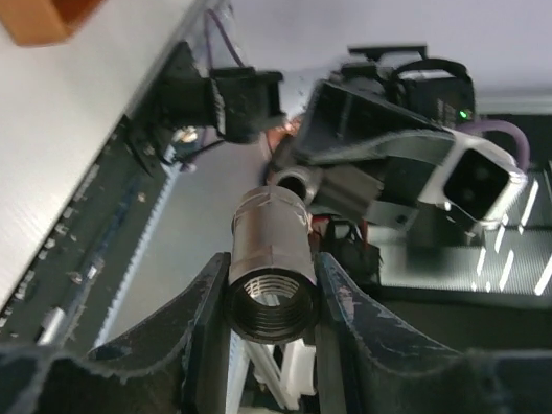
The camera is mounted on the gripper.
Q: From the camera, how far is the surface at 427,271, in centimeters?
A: 436.7 centimeters
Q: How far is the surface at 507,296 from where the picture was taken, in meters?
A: 4.109 meters
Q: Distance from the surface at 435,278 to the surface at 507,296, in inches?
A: 25.2 inches
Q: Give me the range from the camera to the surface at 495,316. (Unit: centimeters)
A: 407.6 centimeters
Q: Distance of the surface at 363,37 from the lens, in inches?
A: 31.0 inches
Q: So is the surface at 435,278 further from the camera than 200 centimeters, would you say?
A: yes
